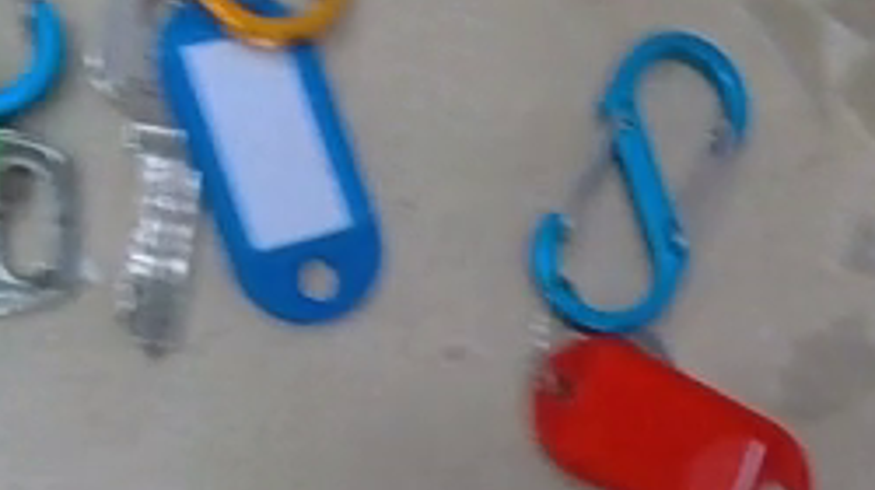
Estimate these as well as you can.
- Along its longest axis, how long is the blue-tagged key located at (260, 113), in inches?
- 1.6 inches
- Any idea how wide the blue-tagged key located at (260, 113) is, in inches?
- 0.8 inches
- Distance between the red-tagged key located at (649, 435) and the blue-tagged key located at (260, 113) please
Answer in inches.
- 2.8 inches
